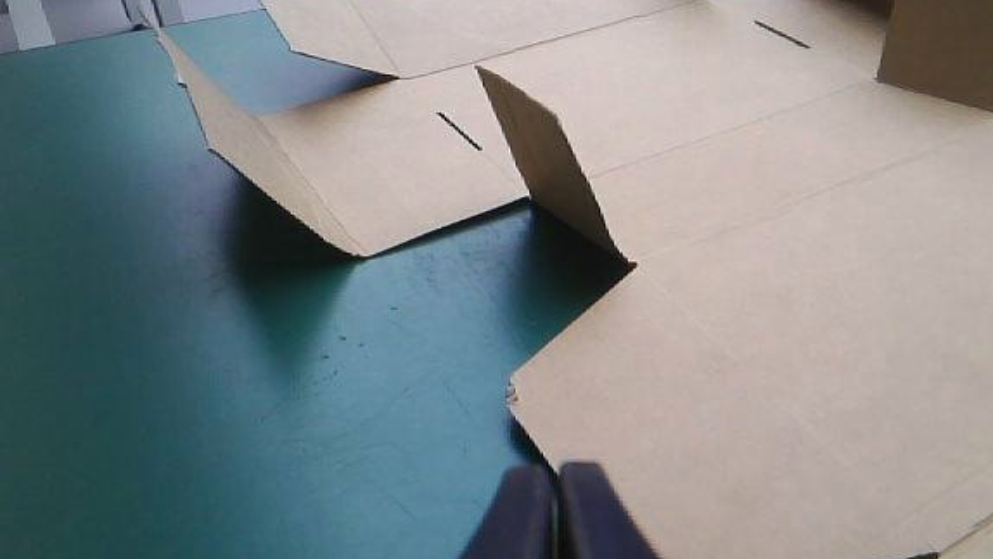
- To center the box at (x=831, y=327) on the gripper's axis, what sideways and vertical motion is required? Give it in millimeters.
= 134 to the right and 81 down
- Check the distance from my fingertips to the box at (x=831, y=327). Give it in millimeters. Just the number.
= 310
